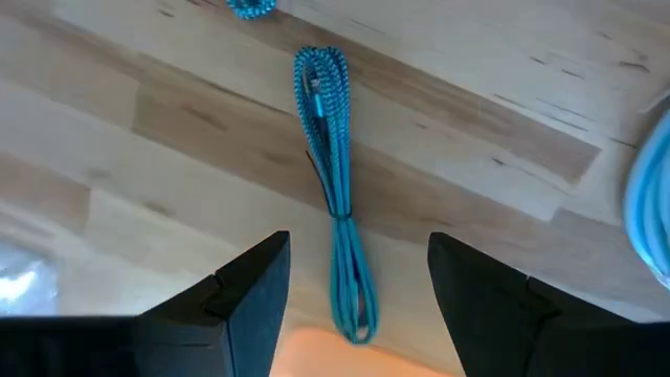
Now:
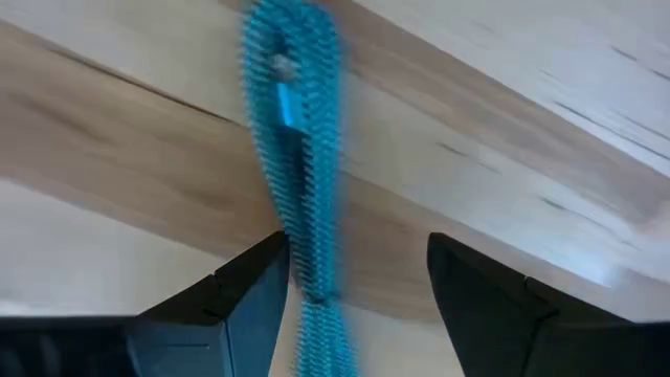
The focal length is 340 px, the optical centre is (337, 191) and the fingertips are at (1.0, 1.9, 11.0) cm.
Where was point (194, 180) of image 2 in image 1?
[270, 148]
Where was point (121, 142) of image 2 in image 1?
[231, 128]
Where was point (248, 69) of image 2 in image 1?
[299, 87]
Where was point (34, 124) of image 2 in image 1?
[188, 120]
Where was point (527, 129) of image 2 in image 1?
[474, 112]
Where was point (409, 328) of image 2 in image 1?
[403, 245]
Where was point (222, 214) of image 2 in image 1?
[286, 167]
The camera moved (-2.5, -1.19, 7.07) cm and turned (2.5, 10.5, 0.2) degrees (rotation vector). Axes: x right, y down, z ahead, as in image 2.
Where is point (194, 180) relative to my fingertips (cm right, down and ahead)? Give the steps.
Same point in image 1: (270, 148)
Lens distortion: small
With the camera's turn undone = (270, 148) rotated by (-2.5, -10.5, -0.2) degrees = (202, 161)
Shift in y = 161 - 180 = -19 px
Pixels from centre = 161 - 191 = -30 px
Depth = (focal length · move down - pixels from centre · move ahead) / shift = (340 · (-1.19) - (-30) · 7.07) / (-19) = (-404.6 - (-212.1)) / (-19) = -192.5 / (-19) = 10.1 cm
Right of the camera = (x - centre x) · depth / focal length = (194 - 337) · 10.1 / 340 = -4.2 cm
Down from the camera = (y - centre y) · depth / focal length = (180 - 191) · 10.1 / 340 = -0.3 cm
From the fingertips = (right, down, depth) - fingertips = (-4.2, -0.3, 10.1) - (1.0, 1.9, 11.0) = (-5.2, -2.2, -0.9) cm
Between the fingers? no
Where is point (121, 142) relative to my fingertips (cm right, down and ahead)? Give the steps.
Same point in image 1: (231, 128)
Lens distortion: small
With the camera's turn undone = (231, 128) rotated by (-2.5, -10.5, -0.2) degrees = (159, 139)
Shift in x = 159 - 121 = 38 px
Pixels from centre = 159 - 337 = -178 px
Depth = (focal length · move right - pixels from centre · move ahead) / shift = (340 · (-2.5) - (-178) · 7.07) / 38 = (-850 - (-1258.46)) / 38 = 408.46 / 38 = 10.7 cm
Right of the camera = (x - centre x) · depth / focal length = (121 - 337) · 10.7 / 340 = -6.8 cm
Down from the camera = (y - centre y) · depth / focal length = (142 - 191) · 10.7 / 340 = -1.5 cm
From the fingertips = (right, down, depth) - fingertips = (-6.8, -1.5, 10.7) - (1.0, 1.9, 11.0) = (-7.8, -3.4, -0.3) cm
Between the fingers? no
